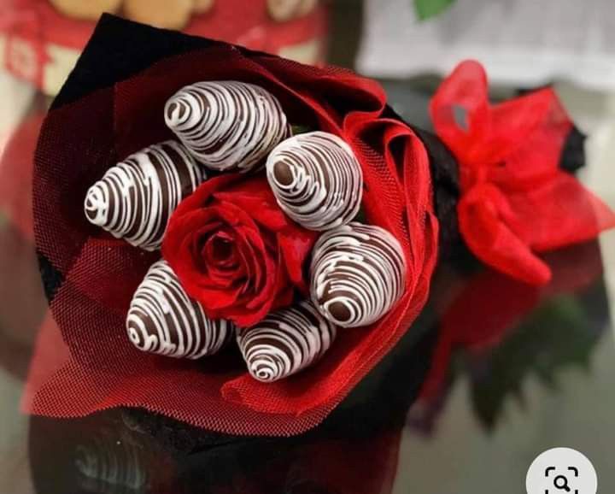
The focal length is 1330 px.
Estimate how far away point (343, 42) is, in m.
0.79
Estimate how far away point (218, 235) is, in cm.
48.9
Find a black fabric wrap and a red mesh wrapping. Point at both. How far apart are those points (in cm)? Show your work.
Black fabric wrap: pixel (158, 44), depth: about 52.0 cm
Red mesh wrapping: pixel (124, 266), depth: about 54.3 cm
Difference across the image: about 8.8 cm
Depth difference = 54.3 - 52.0 = 2.3 cm
Distance = sqrt(difference across the image^2 + depth difference^2) = sqrt(8.8^2 + 2.3^2) = 9.1 cm
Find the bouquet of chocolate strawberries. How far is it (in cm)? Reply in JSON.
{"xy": [267, 226], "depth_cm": 49.5}
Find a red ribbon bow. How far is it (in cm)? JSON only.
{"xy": [513, 175], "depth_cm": 66.1}
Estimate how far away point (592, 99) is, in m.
0.78
